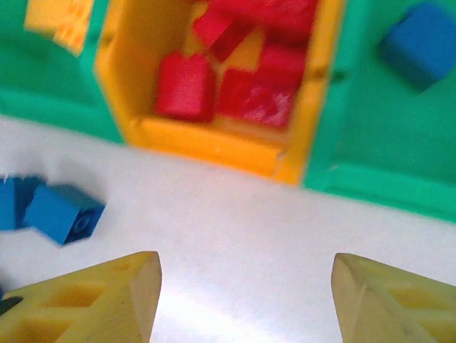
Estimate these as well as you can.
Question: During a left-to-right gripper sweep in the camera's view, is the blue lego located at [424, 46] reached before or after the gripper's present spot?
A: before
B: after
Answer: B: after

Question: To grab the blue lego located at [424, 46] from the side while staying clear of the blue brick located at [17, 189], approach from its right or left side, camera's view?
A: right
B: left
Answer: A: right

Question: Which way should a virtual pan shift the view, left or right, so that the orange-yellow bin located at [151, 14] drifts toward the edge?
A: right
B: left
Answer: A: right

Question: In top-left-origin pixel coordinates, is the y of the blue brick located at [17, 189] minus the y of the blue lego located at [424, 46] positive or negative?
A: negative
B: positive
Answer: B: positive

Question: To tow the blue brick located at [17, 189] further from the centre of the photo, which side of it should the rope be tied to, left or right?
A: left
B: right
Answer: A: left

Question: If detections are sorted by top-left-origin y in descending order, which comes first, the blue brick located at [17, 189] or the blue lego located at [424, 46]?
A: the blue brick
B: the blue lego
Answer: A: the blue brick

